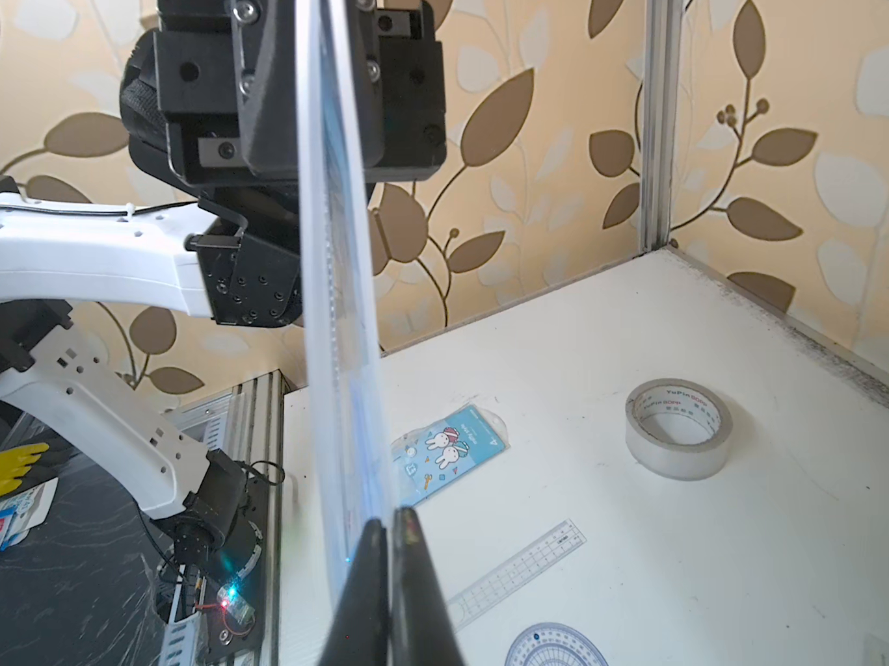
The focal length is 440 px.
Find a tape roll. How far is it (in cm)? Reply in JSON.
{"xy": [676, 414], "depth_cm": 50.0}
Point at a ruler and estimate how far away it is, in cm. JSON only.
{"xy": [563, 538], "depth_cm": 44.8}
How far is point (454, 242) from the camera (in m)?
0.76
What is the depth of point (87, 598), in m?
0.56
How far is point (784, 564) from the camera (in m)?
0.38
